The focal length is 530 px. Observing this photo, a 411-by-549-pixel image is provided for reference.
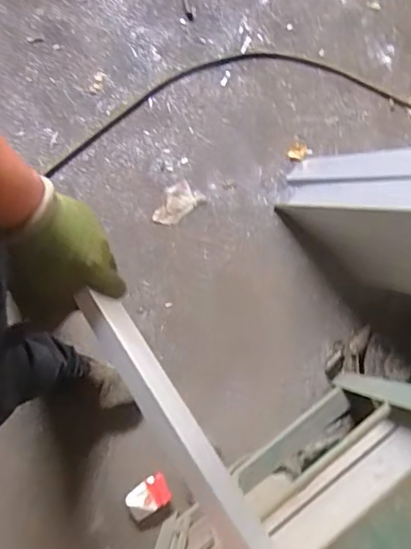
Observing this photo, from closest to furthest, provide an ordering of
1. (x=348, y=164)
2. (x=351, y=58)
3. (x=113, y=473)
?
(x=348, y=164) < (x=113, y=473) < (x=351, y=58)

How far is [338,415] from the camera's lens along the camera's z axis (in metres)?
1.33

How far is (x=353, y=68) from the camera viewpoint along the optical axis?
5.047 ft

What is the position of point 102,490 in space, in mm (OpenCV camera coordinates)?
(-262, 549, 1397)

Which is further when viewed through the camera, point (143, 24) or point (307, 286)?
point (143, 24)

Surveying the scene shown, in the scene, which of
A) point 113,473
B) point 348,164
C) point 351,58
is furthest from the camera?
point 351,58

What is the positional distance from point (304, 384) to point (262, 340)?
0.521 ft

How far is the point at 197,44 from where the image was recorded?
1594 millimetres

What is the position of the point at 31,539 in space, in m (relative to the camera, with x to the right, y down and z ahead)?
(-0.438, 0.666, 1.400)

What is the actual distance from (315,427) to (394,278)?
42.9 cm

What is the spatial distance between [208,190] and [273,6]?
63.6cm

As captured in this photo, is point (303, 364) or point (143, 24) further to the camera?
point (143, 24)

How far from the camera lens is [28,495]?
55.98 inches

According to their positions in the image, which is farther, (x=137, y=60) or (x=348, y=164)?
(x=137, y=60)

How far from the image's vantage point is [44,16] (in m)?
1.62

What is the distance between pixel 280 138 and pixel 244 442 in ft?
2.79

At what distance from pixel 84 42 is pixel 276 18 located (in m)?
0.61

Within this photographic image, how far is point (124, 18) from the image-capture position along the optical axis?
1616 mm

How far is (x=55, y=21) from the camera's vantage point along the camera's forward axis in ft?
5.31

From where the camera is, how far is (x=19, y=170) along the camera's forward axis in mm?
530

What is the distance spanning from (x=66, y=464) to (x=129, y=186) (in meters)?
0.77

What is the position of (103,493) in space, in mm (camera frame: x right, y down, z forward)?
(-258, 556, 1397)

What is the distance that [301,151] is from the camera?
4.950 ft
